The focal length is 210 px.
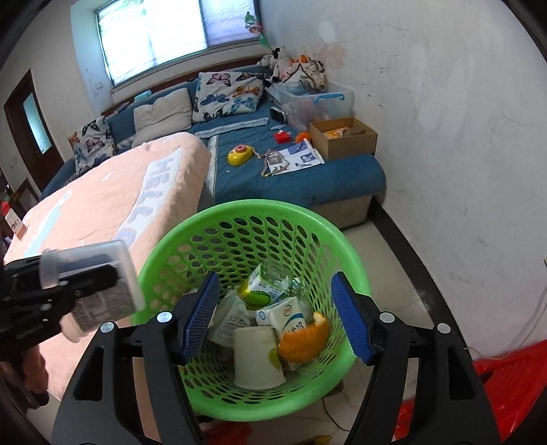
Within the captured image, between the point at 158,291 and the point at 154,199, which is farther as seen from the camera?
the point at 154,199

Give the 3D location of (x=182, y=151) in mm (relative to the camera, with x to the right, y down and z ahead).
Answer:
(-226, -166, 458)

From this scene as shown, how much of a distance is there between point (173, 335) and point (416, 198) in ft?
2.841

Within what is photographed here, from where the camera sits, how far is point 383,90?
659 millimetres

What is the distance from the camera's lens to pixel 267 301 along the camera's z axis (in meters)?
0.327

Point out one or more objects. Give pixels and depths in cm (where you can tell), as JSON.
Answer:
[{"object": "orange peel", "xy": [302, 339], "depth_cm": 23.9}, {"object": "cardboard box", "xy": [342, 137]}, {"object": "basket", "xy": [308, 218], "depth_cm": 26.6}, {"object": "white paper cup", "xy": [256, 359], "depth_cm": 22.3}, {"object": "blue sofa", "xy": [308, 178], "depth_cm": 80.6}, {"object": "white wall", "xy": [444, 137], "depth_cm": 45.9}]

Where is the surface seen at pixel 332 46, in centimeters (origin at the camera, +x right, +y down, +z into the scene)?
(31.2, -95.5, 83.1)

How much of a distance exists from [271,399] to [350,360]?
0.258 feet

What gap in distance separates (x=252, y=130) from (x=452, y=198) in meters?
1.104

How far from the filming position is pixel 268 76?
1.540 meters

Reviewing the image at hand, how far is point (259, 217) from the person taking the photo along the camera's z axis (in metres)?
0.301

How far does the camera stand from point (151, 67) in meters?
1.724

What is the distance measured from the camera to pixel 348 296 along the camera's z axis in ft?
0.299

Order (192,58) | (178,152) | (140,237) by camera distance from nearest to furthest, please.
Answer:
(140,237)
(178,152)
(192,58)

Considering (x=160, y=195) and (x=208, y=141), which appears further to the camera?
(x=208, y=141)

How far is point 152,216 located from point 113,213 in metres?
0.123

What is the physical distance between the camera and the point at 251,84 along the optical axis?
1.515 metres

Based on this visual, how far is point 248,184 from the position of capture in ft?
2.703
